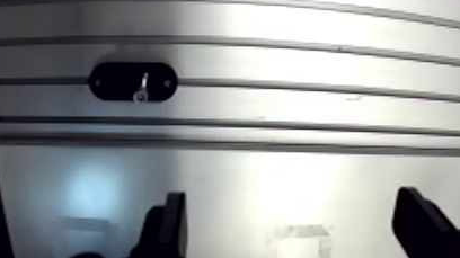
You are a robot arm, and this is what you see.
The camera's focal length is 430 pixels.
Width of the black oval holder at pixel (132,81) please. 4.5 centimeters
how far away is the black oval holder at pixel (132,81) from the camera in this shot 49.0 centimeters
